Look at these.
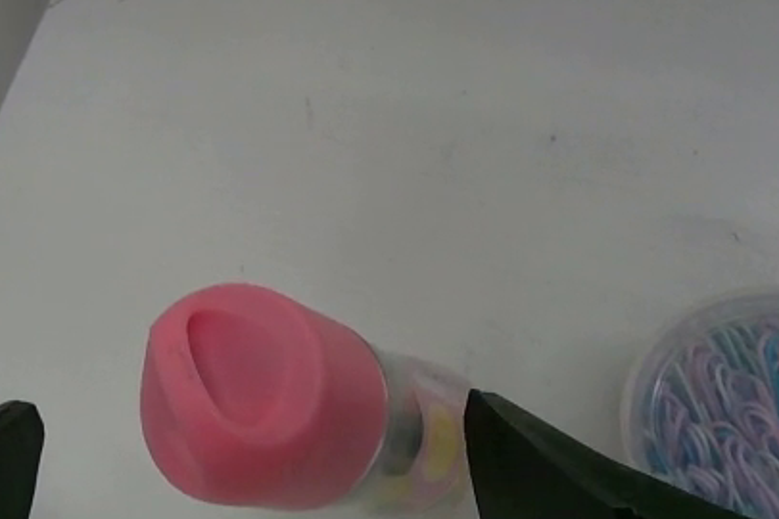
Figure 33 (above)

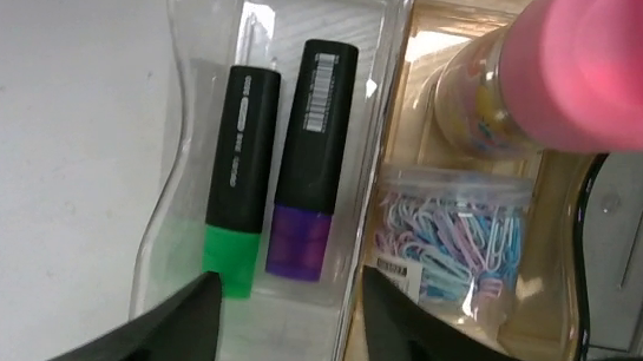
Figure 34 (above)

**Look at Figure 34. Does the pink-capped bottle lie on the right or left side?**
right

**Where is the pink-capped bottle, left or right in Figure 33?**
left

